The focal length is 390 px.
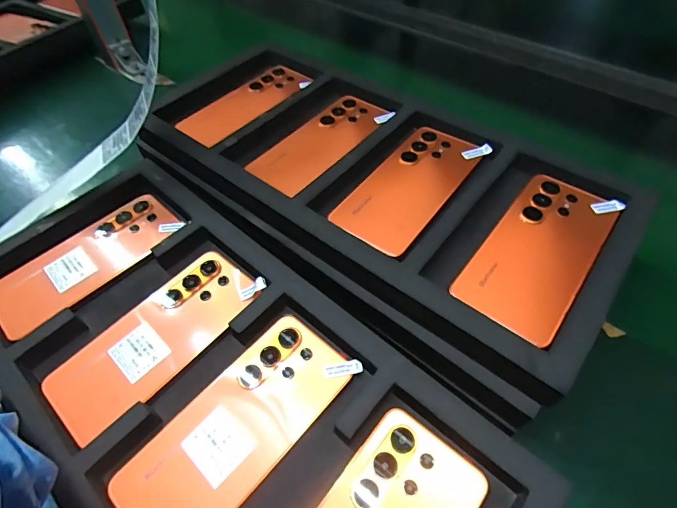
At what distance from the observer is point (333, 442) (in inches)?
10.90

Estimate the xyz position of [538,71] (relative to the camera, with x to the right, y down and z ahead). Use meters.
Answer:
(0.338, -0.308, 0.665)

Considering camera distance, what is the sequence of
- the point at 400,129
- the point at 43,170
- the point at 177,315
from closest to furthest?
the point at 177,315 → the point at 400,129 → the point at 43,170

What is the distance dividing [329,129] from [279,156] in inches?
2.61

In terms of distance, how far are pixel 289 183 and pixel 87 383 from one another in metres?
0.253

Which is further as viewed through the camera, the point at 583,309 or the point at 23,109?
the point at 23,109

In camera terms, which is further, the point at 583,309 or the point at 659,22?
the point at 659,22

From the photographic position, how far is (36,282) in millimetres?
364

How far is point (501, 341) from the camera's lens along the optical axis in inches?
10.39

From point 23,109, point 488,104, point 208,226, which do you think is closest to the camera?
point 208,226

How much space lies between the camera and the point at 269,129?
42.3cm

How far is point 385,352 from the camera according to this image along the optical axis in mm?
293

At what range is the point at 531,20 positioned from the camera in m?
1.323

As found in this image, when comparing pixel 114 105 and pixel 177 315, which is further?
pixel 114 105

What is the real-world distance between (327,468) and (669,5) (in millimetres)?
1574

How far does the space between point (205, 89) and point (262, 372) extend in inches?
13.49

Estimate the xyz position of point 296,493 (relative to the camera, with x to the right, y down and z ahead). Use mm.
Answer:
(-28, 158, 260)

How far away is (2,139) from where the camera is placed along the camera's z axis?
1.849ft

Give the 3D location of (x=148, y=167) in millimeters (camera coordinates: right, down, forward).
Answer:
(-209, -95, 431)

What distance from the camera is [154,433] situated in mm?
275

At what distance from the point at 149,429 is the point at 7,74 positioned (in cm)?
64.4

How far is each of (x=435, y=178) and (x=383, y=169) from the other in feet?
0.168

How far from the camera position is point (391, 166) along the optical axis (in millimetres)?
394
